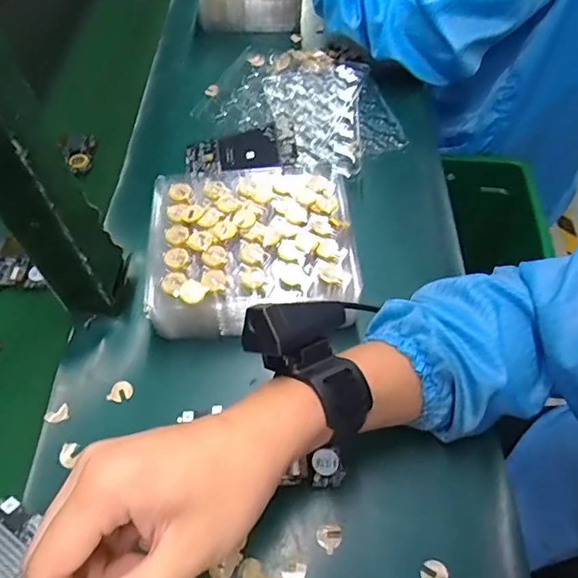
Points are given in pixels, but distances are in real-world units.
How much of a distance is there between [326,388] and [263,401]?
0.122ft

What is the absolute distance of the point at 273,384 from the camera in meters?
0.309

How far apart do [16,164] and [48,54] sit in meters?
1.508

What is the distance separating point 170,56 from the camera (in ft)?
2.332

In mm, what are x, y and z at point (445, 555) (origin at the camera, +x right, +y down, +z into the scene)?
(107, 183, 344)

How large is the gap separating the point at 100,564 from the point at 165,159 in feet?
1.410

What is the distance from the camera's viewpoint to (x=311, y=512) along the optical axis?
14.12 inches

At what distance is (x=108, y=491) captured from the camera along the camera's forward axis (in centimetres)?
22.4

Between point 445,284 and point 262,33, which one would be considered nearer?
point 445,284

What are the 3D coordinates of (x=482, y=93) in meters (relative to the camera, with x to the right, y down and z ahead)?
(0.289, -0.292, 0.749)

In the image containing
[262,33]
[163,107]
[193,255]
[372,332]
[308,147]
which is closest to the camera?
[372,332]

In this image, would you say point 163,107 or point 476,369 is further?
point 163,107

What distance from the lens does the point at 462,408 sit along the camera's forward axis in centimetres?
34.0

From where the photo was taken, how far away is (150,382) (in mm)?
425

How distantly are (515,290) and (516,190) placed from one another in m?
0.476

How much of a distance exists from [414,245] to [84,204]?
1.054ft

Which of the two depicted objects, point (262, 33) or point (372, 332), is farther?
point (262, 33)

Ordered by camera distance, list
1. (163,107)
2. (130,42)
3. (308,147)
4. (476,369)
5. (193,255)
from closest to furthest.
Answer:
1. (476,369)
2. (193,255)
3. (308,147)
4. (163,107)
5. (130,42)

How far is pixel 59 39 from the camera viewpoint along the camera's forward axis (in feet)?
5.018

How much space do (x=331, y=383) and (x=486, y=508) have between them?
165mm

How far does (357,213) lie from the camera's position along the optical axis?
537 millimetres

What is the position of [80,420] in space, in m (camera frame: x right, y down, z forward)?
(-0.166, 0.104, 0.399)

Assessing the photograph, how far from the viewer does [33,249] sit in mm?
365
